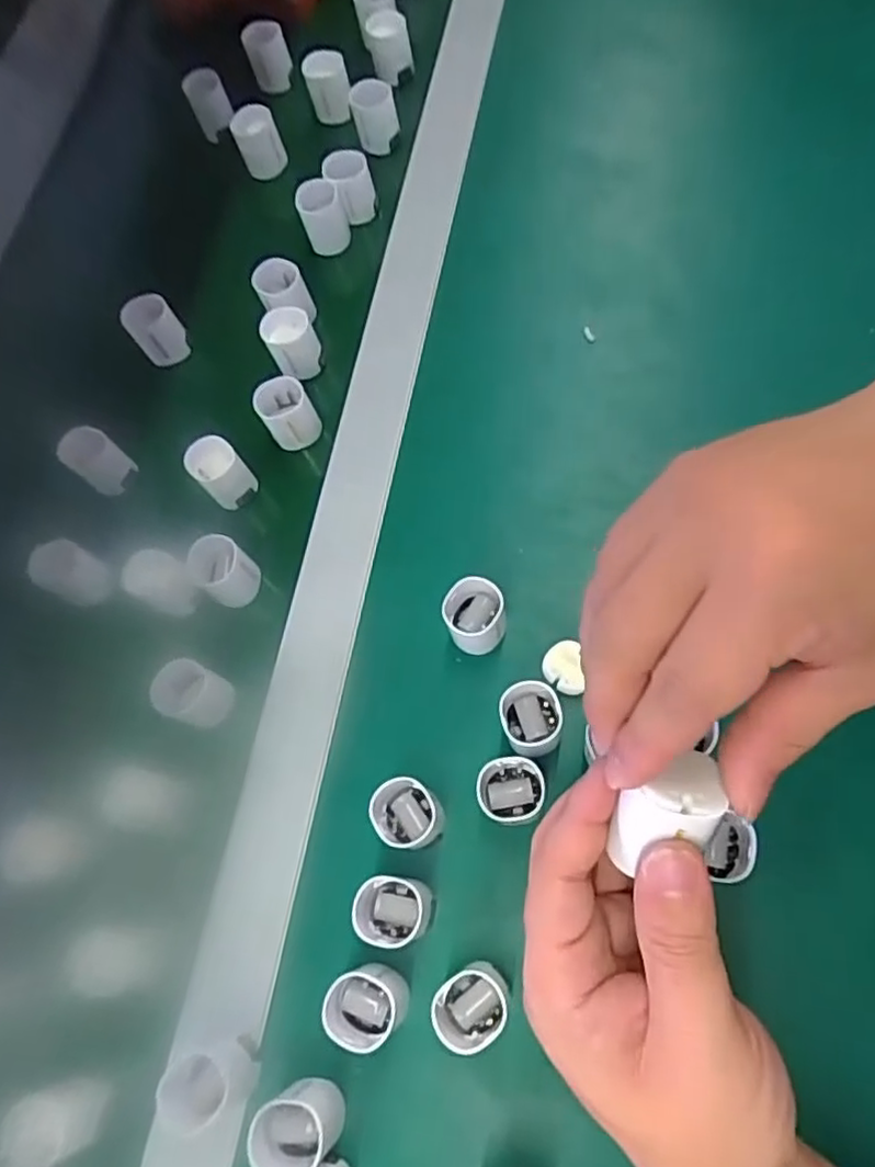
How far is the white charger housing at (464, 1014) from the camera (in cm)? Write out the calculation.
Endpoints: (472, 962), (472, 1056)
Real size ≈ 4.1 cm
Size in pixels = 1056 − 962 = 94 px
Focal length ≈ 720 px
Depth = focal length × real size / size in pixels = 720 × 4.1 / 94 = 31.4 cm
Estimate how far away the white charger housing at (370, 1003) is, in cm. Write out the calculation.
Endpoints: (365, 964), (365, 1055)
Real size ≈ 4.0 cm
Size in pixels = 1055 − 964 = 91 px
Depth = focal length × real size / size in pixels = 720 × 4.0 / 91 = 31.6 cm
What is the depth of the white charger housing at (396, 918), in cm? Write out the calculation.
Endpoints: (351, 912), (431, 912)
Real size ≈ 3.7 cm
Size in pixels = 431 − 351 = 80 px
Depth = focal length × real size / size in pixels = 720 × 3.7 / 80 = 33.3 cm
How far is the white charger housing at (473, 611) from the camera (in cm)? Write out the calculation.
Endpoints: (473, 576), (473, 656)
Real size ≈ 4.1 cm
Size in pixels = 656 − 576 = 80 px
Depth = focal length × real size / size in pixels = 720 × 4.1 / 80 = 36.9 cm
